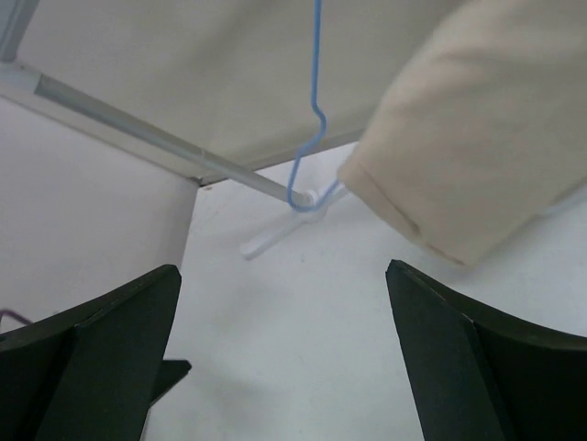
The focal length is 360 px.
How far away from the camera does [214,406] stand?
68.5 centimetres

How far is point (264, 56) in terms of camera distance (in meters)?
0.522

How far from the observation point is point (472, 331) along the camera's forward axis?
3.09 inches

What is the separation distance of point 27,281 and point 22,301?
4.1cm

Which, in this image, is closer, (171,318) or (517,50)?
(171,318)

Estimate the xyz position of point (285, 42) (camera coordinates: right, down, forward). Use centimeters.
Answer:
(-1.3, -24.5, 49.0)

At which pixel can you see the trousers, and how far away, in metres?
[477,139], 0.297 metres

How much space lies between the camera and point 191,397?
0.740 metres

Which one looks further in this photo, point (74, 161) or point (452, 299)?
point (74, 161)

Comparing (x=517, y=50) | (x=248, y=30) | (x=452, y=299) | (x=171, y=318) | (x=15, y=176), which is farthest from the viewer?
(x=15, y=176)

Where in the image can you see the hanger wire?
(316,111)

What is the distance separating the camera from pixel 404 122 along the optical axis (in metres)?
0.276

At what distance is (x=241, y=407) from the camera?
637 millimetres

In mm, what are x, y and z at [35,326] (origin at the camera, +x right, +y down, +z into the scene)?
(-62, 25, 85)

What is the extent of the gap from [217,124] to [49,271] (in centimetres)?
48.0

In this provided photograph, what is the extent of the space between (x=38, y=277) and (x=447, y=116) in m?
0.834

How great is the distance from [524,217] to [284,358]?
0.420 meters

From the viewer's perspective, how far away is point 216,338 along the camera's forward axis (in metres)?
0.738

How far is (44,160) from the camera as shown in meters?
0.778
